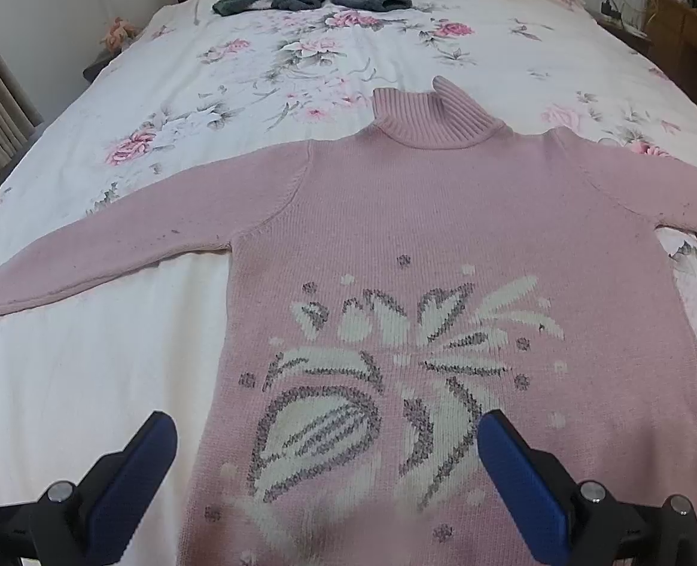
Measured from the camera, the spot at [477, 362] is 24.7 cm away.
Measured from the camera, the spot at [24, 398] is 24.9 cm away.
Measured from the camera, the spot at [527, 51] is 59.3 cm away.
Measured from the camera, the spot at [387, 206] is 36.4 cm away.
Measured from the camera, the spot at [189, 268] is 32.8 cm away.
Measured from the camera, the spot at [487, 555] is 16.6 cm away.
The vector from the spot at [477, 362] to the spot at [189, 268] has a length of 26.6 cm.
